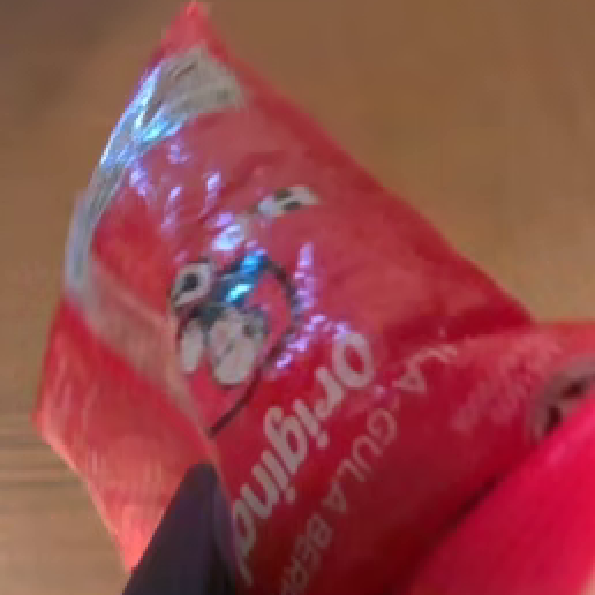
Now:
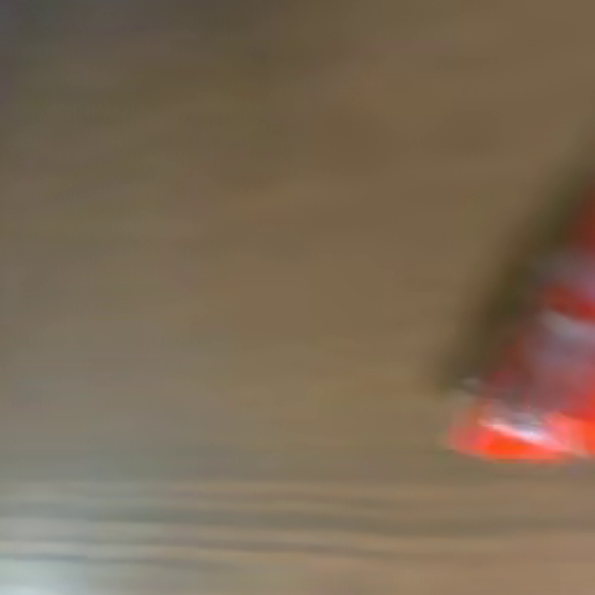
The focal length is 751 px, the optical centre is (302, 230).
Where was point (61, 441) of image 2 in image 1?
[24, 382]
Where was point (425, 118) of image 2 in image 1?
[361, 121]
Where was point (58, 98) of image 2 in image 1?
[45, 83]
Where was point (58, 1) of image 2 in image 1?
[51, 1]
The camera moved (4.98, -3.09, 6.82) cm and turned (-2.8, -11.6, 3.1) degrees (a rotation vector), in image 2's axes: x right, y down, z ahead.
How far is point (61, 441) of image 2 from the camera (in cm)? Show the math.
Same point in image 1: (24, 382)
Lens distortion: small
With the camera's turn undone = (24, 382) rotated by (2.8, 11.6, -3.1) degrees = (195, 347)
Shift in x = 195 − 61 = 134 px
Pixels from centre = 195 − 302 = -107 px
Depth = (focal length × move right − pixels from centre × move ahead) / shift = (751 × 4.98 − (-107) × 6.82) / 134 = (3739.98 − (-729.74)) / 134 = 4469.72 / 134 = 33.4 cm
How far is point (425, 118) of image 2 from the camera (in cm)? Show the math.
Same point in image 1: (361, 121)
Lens distortion: small
With the camera's turn undone = (361, 121) rotated by (2.8, 11.6, -3.1) degrees = (512, 71)
Shift in x = 512 − 425 = 87 px
Pixels from centre = 512 − 302 = 210 px
Depth = (focal length × move right − pixels from centre × move ahead) / shift = (751 × 4.98 − 210 × 6.82) / 87 = (3739.98 − 1432.2) / 87 = 2307.78 / 87 = 26.5 cm
